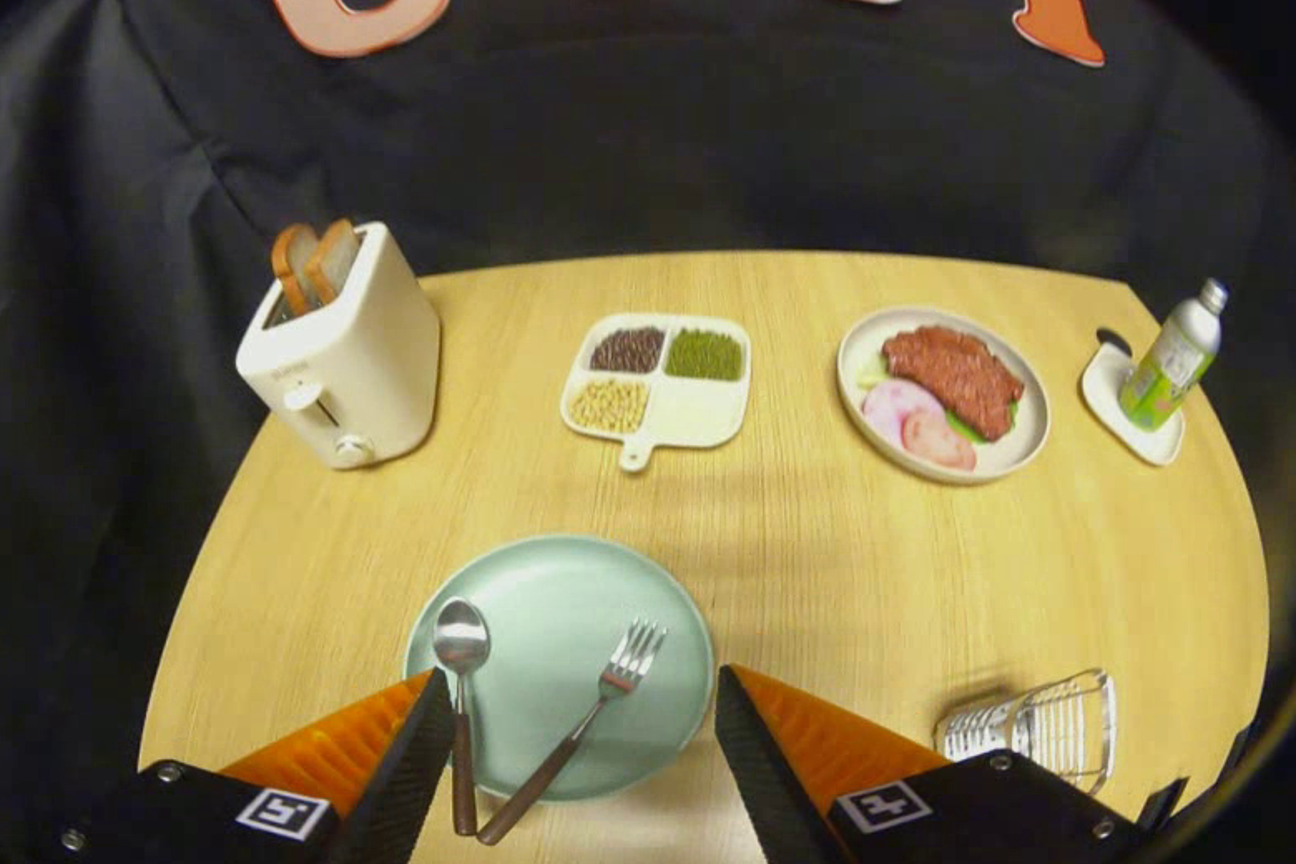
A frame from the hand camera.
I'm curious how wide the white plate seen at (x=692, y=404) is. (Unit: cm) approx. 15.9 centimetres
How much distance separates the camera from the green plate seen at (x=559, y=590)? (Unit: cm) approx. 36.5 centimetres
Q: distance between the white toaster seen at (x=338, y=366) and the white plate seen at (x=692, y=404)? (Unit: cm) approx. 28.3 centimetres
